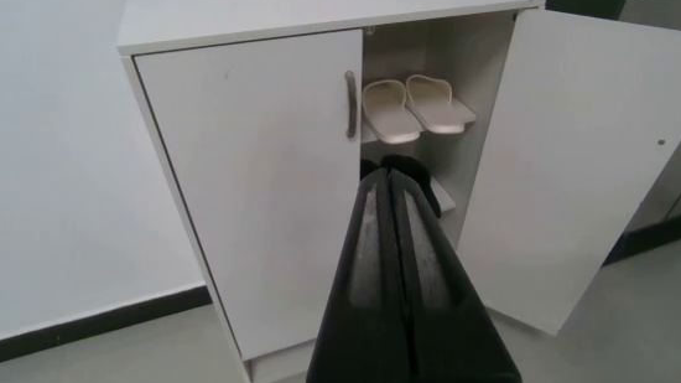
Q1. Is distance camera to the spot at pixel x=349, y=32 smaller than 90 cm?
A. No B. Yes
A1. B. Yes

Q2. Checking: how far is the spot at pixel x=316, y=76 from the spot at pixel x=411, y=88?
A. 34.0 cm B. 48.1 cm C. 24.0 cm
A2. C. 24.0 cm

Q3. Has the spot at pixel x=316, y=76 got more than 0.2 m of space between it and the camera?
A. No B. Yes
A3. B. Yes

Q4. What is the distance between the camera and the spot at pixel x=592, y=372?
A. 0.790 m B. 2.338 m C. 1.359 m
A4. A. 0.790 m

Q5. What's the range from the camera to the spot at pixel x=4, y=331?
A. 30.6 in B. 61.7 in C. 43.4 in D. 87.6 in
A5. A. 30.6 in

